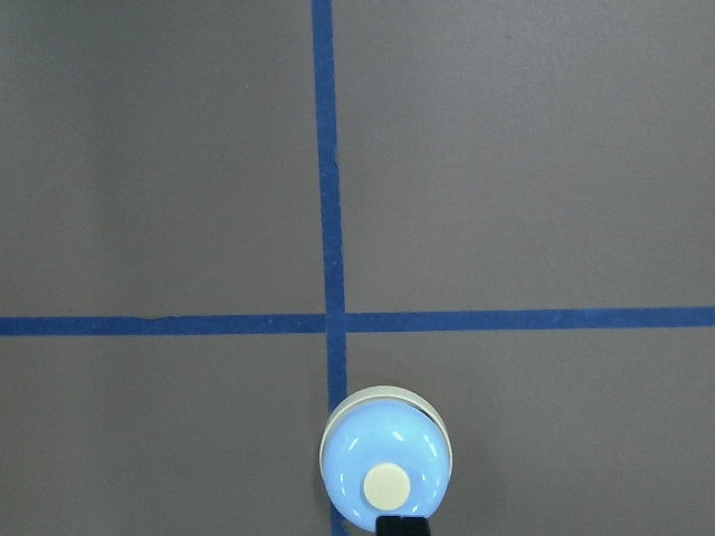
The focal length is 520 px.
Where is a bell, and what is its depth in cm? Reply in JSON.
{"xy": [384, 467], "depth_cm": 21.9}
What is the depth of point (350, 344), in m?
0.260
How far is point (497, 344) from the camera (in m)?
0.256
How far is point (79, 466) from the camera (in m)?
0.271
